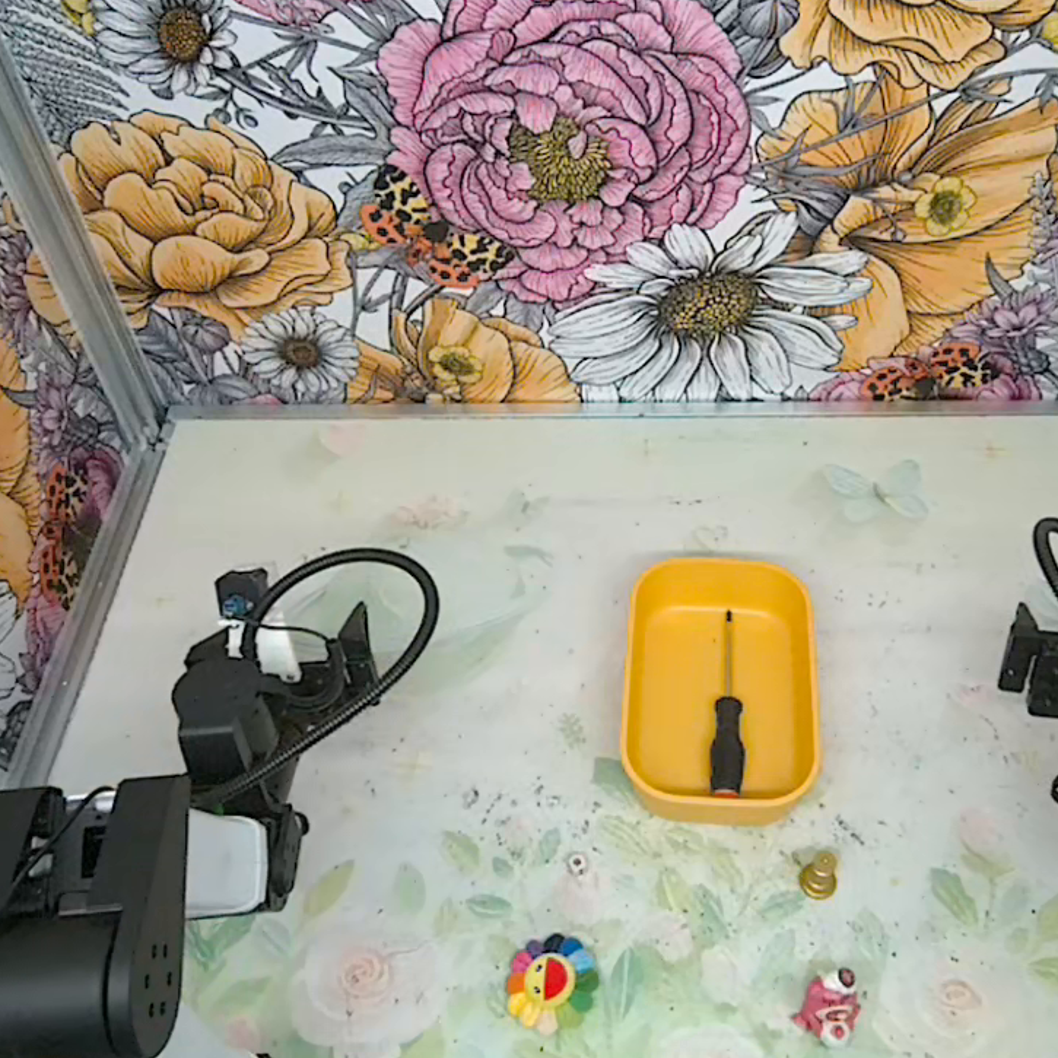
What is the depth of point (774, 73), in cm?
97.8
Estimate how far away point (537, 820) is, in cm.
93.4
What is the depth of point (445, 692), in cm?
102.1
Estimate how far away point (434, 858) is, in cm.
91.3
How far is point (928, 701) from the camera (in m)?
1.01
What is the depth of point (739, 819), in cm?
93.3
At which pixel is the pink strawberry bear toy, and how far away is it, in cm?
(831, 1007), 79.4 cm
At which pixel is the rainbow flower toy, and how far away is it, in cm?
(552, 981), 83.5 cm
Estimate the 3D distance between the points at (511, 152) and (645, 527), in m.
0.39
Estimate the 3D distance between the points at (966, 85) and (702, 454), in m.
0.45
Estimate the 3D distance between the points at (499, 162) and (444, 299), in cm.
17.9
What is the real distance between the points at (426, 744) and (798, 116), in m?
0.66
